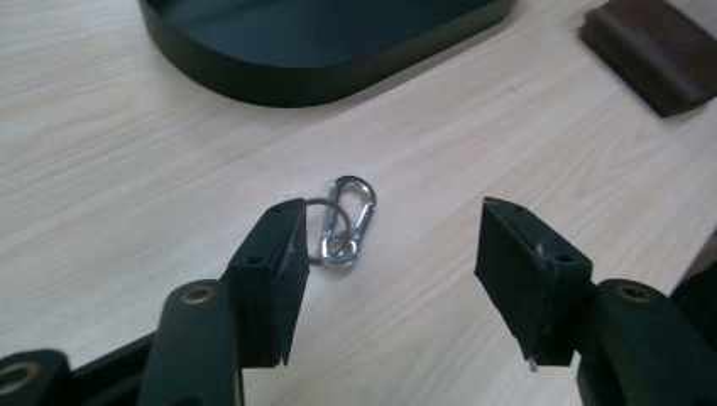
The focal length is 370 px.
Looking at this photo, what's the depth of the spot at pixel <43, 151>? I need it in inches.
6.2 inches.

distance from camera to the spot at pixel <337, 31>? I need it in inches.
9.1 inches.

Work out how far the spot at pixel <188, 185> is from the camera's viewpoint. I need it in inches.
6.6 inches.

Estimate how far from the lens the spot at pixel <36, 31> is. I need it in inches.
7.2 inches.

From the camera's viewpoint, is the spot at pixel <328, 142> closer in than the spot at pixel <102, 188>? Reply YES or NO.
NO.

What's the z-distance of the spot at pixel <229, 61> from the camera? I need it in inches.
6.6 inches.

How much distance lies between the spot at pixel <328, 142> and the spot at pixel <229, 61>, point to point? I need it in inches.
2.4 inches.

